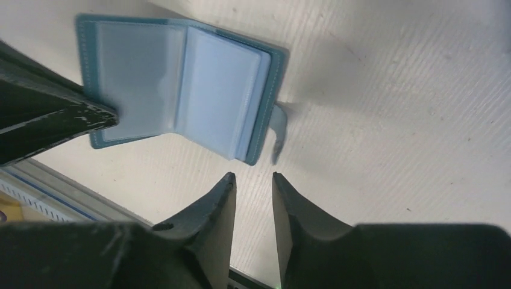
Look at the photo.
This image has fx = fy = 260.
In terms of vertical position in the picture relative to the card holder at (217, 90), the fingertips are further down.
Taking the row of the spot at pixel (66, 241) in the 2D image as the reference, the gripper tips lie above it.
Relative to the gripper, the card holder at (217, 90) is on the left.
